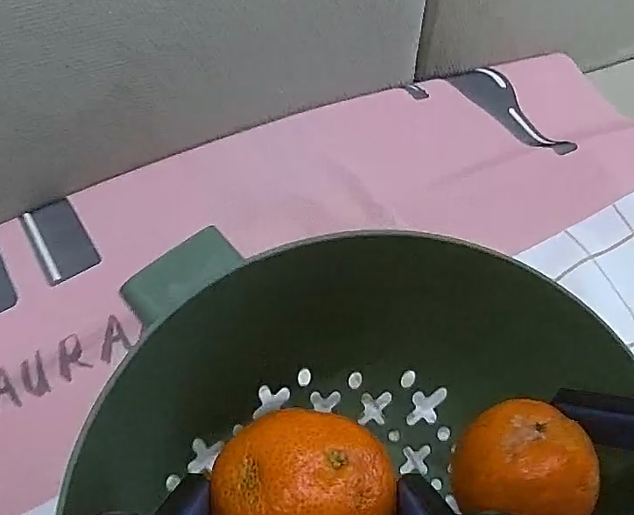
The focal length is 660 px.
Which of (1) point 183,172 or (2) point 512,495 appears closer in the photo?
(2) point 512,495

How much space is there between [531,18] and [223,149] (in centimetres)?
23.6

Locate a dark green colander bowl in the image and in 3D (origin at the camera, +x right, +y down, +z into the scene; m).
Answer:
(352, 293), at (0.011, 0.012, 0.211)

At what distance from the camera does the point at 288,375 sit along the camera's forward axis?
23.5 cm

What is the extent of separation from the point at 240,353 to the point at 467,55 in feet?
0.903

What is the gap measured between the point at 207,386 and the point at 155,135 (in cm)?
15.1

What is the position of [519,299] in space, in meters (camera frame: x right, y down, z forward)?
(0.067, 0.013, 0.209)

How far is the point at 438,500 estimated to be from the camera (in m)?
0.123

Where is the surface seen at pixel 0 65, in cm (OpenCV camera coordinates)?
(-13.2, -8.4, 24.4)

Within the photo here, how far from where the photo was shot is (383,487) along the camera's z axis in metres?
0.132

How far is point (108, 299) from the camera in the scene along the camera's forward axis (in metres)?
0.257

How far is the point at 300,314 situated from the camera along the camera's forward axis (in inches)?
8.28

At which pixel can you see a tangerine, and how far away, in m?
(304, 499), 0.125 m

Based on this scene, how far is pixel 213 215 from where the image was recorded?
0.956ft

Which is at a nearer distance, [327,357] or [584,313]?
[584,313]

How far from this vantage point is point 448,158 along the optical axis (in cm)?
33.2

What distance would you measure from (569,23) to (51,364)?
0.404 meters

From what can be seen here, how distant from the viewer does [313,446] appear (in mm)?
133

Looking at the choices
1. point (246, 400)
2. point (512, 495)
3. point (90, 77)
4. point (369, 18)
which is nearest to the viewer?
point (512, 495)
